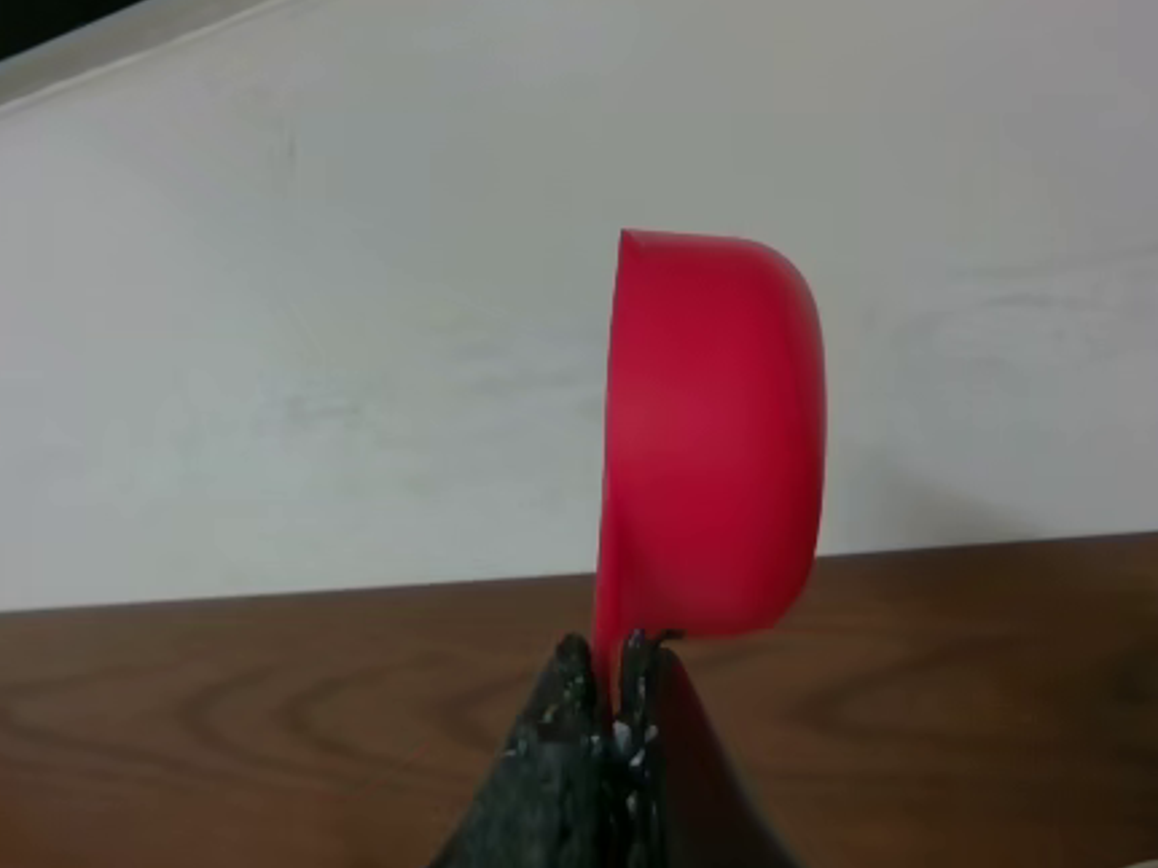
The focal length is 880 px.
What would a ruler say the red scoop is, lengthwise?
close to 0.047 m

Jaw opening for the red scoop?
Roughly 0.024 m.

